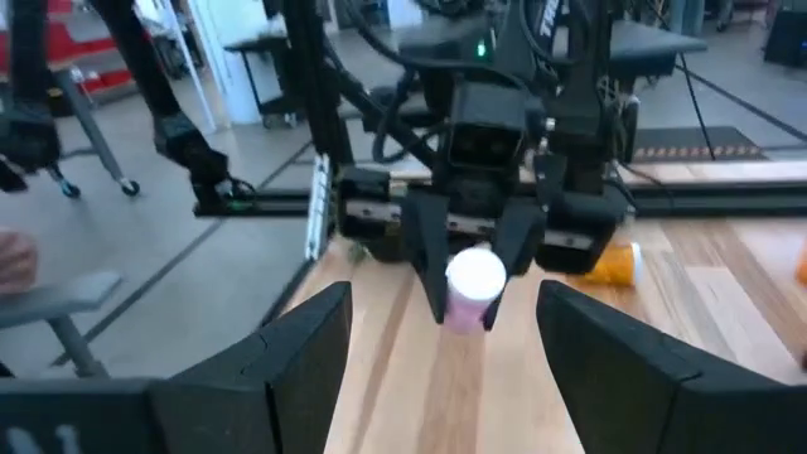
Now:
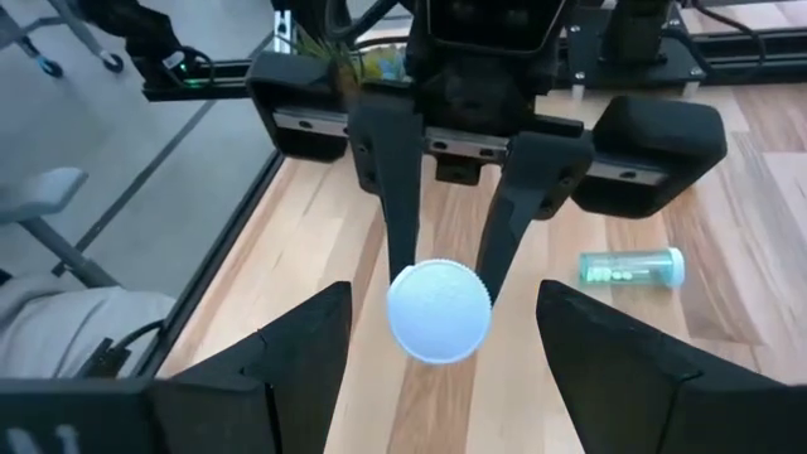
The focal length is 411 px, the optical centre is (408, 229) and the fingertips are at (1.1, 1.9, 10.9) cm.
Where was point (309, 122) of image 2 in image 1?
[369, 210]
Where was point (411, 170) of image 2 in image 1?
[441, 233]
